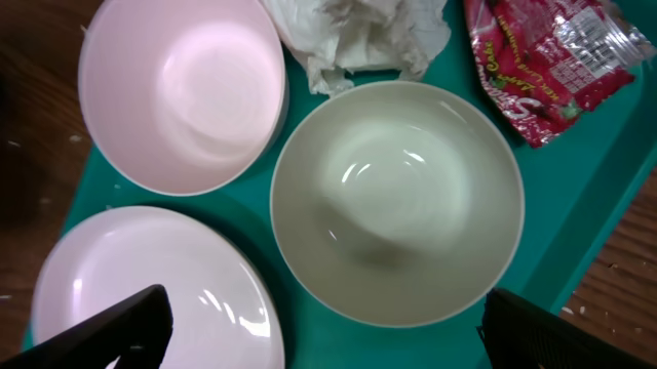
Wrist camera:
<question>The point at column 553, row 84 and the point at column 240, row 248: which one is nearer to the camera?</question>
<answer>the point at column 553, row 84</answer>
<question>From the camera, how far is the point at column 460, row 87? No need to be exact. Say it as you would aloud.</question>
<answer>nineteen centimetres</answer>
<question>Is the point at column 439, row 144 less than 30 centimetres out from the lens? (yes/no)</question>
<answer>yes</answer>
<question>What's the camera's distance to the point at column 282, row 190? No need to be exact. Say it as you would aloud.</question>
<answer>seventeen centimetres</answer>
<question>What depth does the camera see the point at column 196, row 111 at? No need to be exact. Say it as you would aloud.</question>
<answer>twenty-two centimetres</answer>
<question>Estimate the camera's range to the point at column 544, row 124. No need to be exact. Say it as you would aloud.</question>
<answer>seventeen centimetres</answer>
